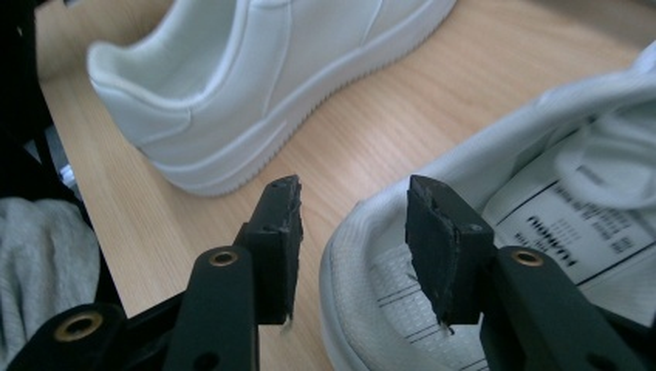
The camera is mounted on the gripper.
The actual distance between pixel [279, 34] and pixel [489, 122] is close to 13.9 centimeters.
Taking depth into account, pixel [276, 235] and pixel [509, 67] are 22.3 centimeters apart.
Of pixel [279, 34] and pixel [276, 235], the one nearer the lens is pixel [276, 235].
Relative to the camera, pixel [512, 262] sits at a depth of 6.8 centimeters.
The camera sees pixel [252, 127] at a depth of 20.5 centimeters.
Pixel [359, 156] is at a depth of 22.2 centimeters.
Pixel [512, 262] and pixel [359, 156] are 15.8 centimeters apart.
